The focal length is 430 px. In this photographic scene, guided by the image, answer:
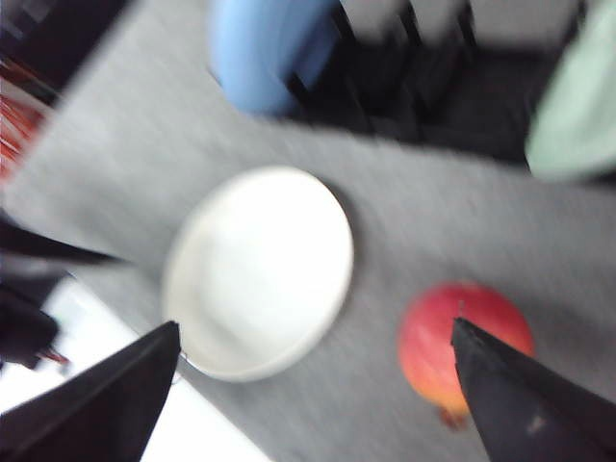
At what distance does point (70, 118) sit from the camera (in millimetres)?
749

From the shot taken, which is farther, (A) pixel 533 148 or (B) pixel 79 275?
(B) pixel 79 275

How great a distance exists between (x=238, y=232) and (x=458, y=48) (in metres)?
0.27

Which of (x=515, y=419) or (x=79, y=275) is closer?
(x=515, y=419)

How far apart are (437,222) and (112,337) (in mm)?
374

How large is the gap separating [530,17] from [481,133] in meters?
0.13

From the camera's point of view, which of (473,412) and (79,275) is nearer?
(473,412)

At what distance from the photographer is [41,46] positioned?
1.44m

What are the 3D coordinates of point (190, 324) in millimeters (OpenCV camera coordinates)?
(-122, 92, 421)

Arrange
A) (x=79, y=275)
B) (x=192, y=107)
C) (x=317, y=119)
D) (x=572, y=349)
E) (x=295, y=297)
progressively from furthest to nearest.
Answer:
(x=192, y=107) → (x=79, y=275) → (x=317, y=119) → (x=295, y=297) → (x=572, y=349)

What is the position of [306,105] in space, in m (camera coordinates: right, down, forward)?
(-0.010, -0.129, 0.450)

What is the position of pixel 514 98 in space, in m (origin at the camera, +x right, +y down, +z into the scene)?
(0.166, -0.110, 0.368)

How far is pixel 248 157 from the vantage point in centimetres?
50.2

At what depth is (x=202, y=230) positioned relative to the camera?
45.6 centimetres

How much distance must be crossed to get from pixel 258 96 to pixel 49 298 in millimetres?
398

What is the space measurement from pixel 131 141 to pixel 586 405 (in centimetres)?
65.1

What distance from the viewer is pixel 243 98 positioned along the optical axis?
0.40 meters

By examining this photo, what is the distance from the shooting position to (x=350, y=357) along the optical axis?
1.151 feet

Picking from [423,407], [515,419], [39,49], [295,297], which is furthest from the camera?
[39,49]

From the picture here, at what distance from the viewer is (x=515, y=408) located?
91mm

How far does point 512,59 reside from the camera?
38.3cm

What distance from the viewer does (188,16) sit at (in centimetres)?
71.1

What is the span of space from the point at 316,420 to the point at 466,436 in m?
0.11
